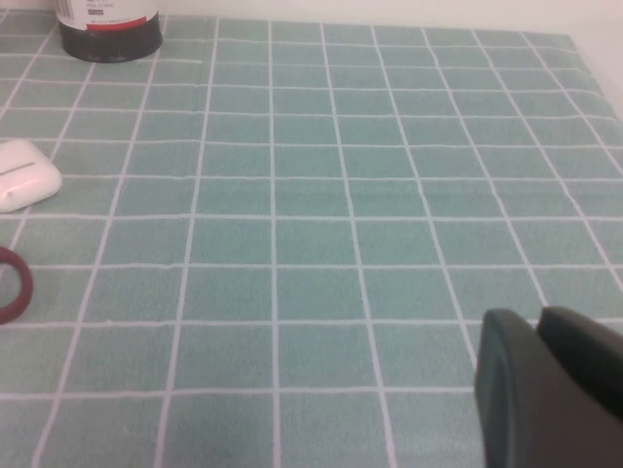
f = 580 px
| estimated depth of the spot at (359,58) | 49.9 cm |
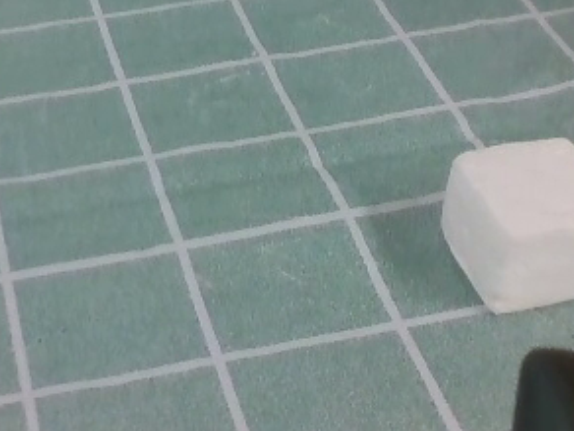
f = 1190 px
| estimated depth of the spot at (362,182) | 36.6 cm |
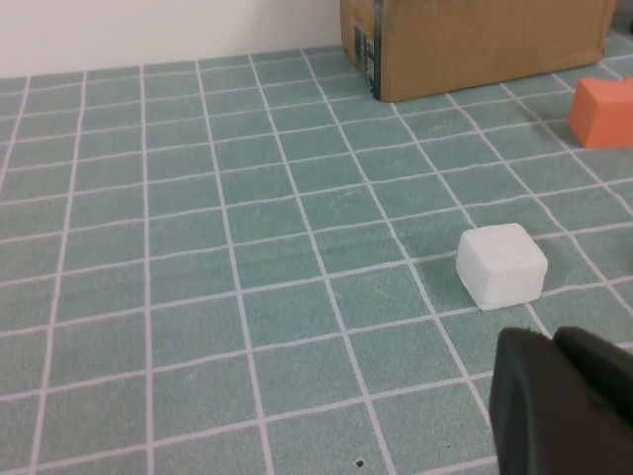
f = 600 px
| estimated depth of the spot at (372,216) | 38.7 cm |
